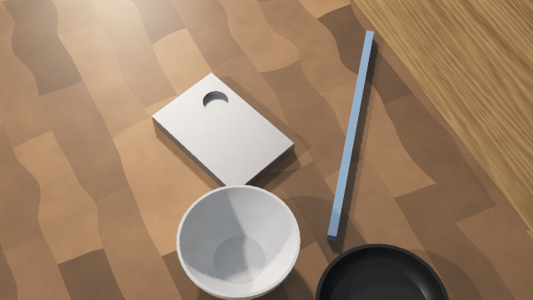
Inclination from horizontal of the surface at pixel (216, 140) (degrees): 0°
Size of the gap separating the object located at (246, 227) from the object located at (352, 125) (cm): 3.9 cm
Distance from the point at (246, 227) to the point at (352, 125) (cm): 15.4 cm
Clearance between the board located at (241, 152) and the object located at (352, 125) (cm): 4.8 cm
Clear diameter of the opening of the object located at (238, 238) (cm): 10.0 cm
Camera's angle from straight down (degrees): 32°
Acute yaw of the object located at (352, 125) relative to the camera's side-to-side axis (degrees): 78°
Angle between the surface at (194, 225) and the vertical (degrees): 26°
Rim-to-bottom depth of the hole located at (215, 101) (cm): 0.6 cm
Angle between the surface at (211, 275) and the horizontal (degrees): 44°
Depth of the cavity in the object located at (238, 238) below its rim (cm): 4.4 cm
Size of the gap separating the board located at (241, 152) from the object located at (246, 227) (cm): 1.9 cm
